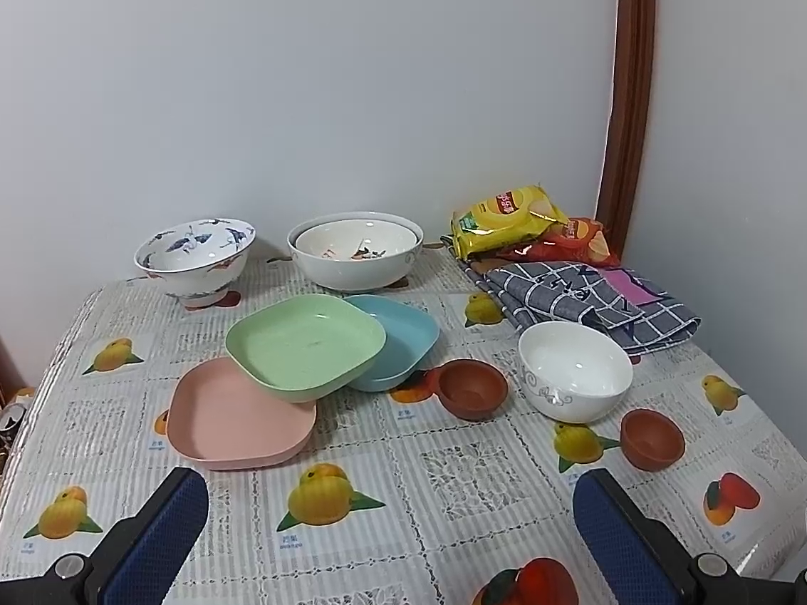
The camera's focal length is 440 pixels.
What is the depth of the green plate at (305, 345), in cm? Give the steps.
Real size ≈ 13.5 cm
Edges: (249, 374), (368, 315)
Size in pixels = sqrt((368 - 249)^2 + (374 - 315)^2) = 133 px
Distance = focal length * real size / size in pixels = 440 * 13.5 / 133 = 44.7 cm
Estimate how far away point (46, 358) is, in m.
0.665
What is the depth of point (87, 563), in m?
0.063
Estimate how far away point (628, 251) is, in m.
0.801
